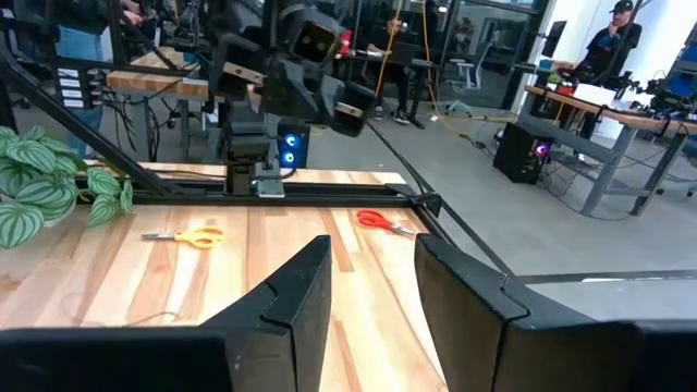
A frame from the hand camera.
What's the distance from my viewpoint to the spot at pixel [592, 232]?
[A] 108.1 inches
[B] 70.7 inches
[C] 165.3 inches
A
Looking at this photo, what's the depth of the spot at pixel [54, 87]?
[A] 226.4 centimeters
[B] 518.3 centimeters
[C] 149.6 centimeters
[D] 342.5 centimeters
C
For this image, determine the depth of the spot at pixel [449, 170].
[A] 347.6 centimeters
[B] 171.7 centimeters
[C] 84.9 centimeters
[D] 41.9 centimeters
A
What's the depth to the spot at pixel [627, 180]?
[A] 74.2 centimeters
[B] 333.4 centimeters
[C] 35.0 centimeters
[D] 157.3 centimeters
B
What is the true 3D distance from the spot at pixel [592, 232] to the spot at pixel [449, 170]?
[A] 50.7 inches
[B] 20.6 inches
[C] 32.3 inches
A
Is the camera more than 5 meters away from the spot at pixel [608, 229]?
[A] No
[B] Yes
A
